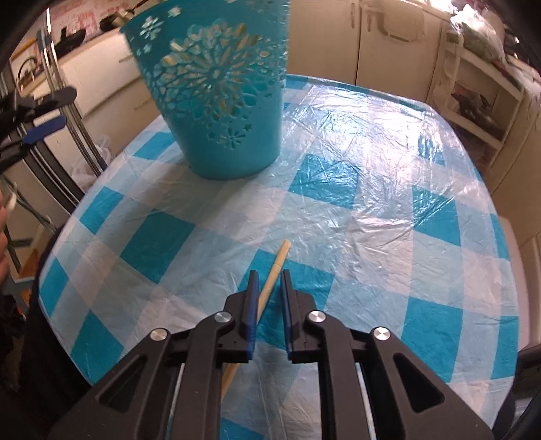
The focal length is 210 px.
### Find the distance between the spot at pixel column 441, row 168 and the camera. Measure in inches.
6.8 inches

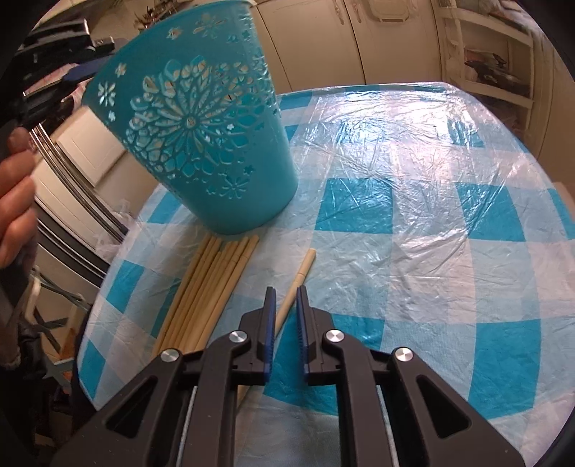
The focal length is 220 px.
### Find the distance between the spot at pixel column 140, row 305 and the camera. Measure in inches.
6.6 inches

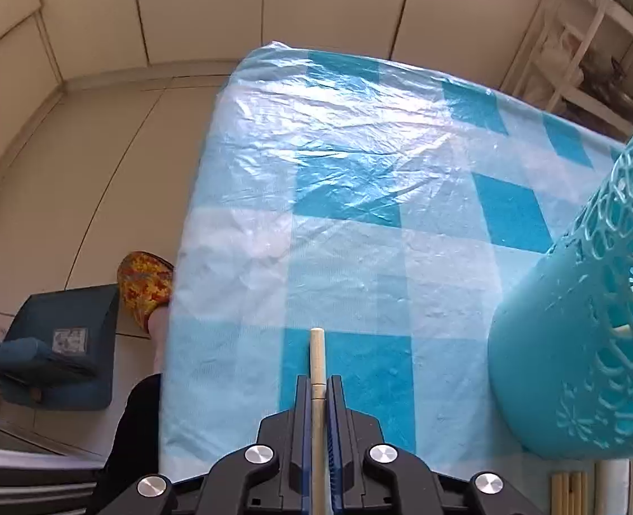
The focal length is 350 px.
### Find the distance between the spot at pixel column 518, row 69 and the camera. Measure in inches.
31.2 inches

